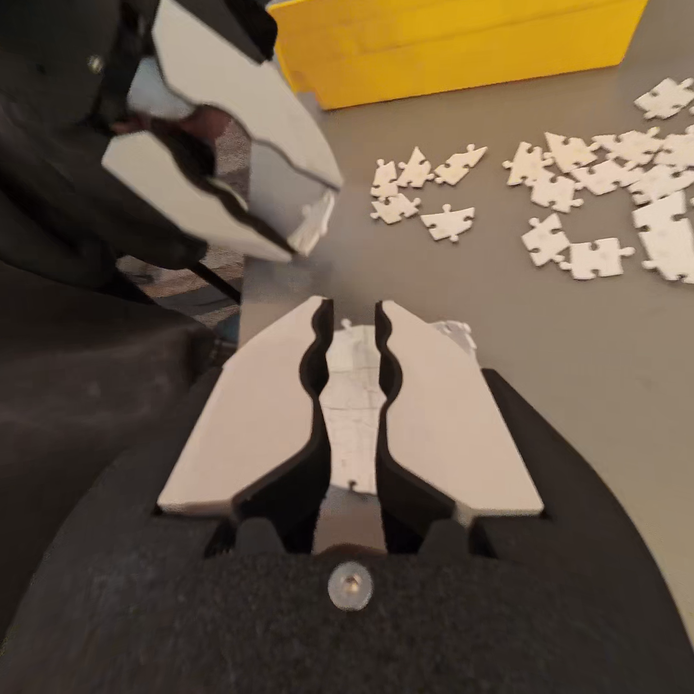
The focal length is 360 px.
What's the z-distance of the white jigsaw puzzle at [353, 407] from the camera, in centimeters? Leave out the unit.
25.4
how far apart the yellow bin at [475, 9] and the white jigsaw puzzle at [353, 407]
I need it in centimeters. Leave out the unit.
30.3
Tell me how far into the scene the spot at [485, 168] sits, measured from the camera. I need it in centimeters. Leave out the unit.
28.6
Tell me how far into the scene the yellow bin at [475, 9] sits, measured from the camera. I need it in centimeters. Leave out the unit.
25.5
